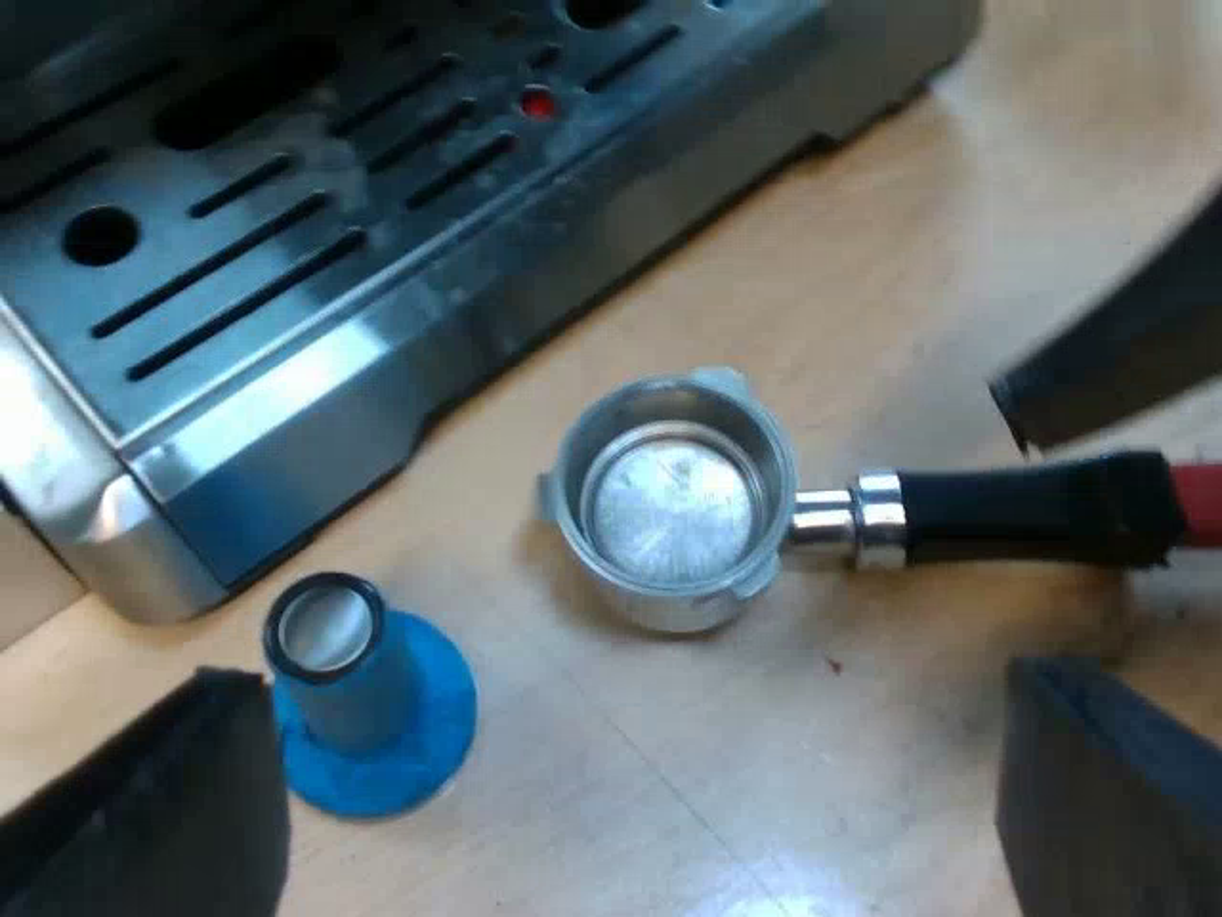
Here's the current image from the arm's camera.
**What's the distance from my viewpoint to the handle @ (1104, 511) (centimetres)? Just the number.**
29.4

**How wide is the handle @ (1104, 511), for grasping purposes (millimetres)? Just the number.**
24

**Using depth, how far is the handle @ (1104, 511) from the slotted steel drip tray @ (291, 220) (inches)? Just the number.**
8.5

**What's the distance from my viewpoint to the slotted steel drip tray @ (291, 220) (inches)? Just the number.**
11.5

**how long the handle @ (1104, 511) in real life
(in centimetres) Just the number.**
6.8

